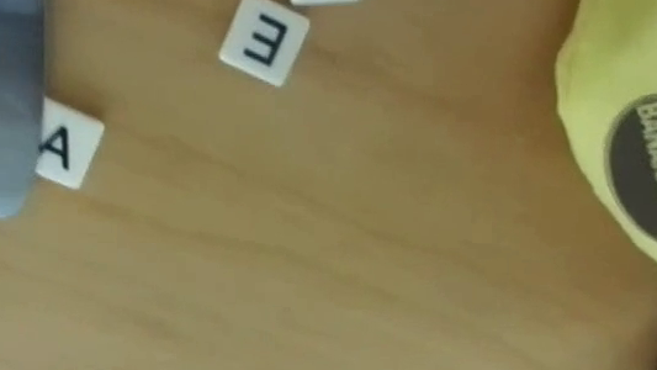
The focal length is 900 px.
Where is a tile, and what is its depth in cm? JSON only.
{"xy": [266, 35], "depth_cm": 23.2}
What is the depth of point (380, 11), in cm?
23.8
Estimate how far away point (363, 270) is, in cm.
27.1
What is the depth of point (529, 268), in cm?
28.4
